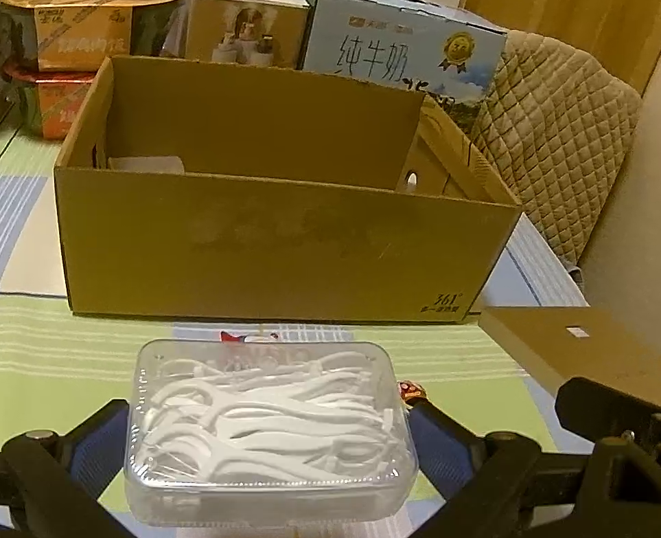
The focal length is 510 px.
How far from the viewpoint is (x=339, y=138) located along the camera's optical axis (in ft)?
1.74

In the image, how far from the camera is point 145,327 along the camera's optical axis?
36.1 centimetres

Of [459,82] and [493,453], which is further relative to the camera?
[459,82]

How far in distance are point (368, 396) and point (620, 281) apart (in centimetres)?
103.4

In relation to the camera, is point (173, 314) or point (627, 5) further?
point (627, 5)

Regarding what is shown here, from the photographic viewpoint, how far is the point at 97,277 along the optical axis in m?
0.33

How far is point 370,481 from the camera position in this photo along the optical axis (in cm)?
12.3

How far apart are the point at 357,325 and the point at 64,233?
0.24 metres

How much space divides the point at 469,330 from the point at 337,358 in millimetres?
316

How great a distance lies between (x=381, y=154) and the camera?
0.55 m

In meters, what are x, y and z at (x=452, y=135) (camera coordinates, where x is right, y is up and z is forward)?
(0.117, 0.125, 0.464)

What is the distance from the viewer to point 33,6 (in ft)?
1.26

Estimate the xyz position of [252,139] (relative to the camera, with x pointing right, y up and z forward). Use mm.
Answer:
(-78, 133, 509)

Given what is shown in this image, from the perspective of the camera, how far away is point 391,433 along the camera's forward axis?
136mm

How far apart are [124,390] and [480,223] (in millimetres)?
278

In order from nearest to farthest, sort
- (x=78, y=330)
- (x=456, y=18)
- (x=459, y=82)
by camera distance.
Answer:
(x=78, y=330) → (x=456, y=18) → (x=459, y=82)

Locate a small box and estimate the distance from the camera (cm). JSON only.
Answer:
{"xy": [244, 18], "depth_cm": 50.1}

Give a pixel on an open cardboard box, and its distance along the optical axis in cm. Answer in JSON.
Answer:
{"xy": [279, 234], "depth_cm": 33.5}

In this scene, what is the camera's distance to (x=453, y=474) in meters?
0.11
